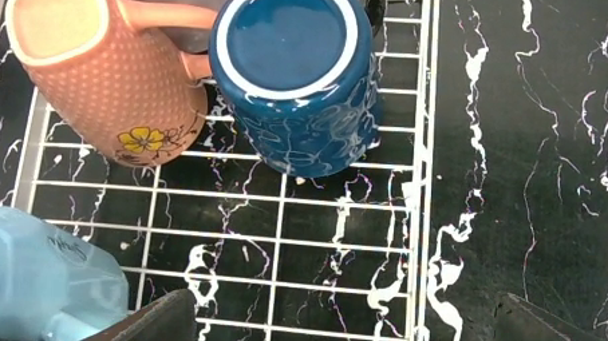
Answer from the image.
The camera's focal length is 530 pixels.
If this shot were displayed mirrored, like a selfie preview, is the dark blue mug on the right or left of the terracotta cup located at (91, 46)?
left
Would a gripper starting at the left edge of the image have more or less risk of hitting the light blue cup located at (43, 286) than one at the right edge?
more
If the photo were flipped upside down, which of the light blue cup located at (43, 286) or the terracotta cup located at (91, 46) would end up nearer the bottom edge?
the terracotta cup
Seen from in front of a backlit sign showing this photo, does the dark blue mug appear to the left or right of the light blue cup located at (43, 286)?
right
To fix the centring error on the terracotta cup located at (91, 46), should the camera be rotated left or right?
left
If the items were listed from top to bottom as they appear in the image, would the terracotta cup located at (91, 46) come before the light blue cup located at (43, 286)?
yes
